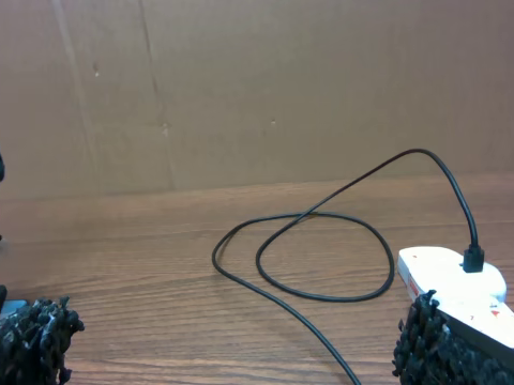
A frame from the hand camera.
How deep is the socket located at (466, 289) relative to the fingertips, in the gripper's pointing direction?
0.142 meters
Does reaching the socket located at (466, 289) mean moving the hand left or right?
right
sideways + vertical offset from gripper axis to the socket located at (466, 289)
0.177 meters to the right, 0.110 meters down
